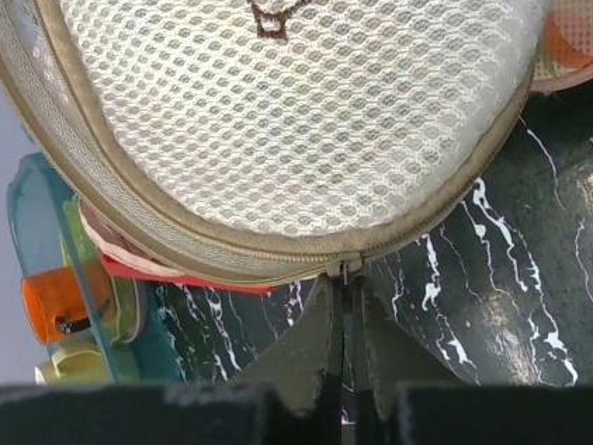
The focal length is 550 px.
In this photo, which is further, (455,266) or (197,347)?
(197,347)

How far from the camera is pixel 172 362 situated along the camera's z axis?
0.68 metres

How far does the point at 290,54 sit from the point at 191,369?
57.5cm

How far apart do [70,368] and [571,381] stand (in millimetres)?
605

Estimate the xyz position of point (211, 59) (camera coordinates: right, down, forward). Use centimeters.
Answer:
(-2.0, -3.9, 13.4)

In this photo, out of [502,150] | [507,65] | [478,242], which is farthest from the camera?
[478,242]

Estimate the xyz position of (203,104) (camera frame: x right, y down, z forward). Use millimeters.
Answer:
(-23, -30, 140)

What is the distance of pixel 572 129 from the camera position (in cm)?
24.3

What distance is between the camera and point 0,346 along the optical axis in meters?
0.86

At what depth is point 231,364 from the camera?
56.5 cm

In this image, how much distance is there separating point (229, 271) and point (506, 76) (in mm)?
86

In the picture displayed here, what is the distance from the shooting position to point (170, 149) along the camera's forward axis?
0.15m

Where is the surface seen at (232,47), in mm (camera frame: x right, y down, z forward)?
(-15, -42, 132)

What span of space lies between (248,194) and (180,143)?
0.074 feet

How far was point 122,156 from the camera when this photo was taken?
156mm

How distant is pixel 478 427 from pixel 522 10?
4.16 inches

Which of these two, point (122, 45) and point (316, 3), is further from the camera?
point (122, 45)

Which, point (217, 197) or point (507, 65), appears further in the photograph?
point (217, 197)

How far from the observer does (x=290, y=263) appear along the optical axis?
0.14 metres

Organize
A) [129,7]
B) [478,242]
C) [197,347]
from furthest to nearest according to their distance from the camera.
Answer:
[197,347]
[478,242]
[129,7]

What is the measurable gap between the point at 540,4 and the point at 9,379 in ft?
3.00

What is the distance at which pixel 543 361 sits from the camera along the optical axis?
284 mm

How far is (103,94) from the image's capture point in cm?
15.3
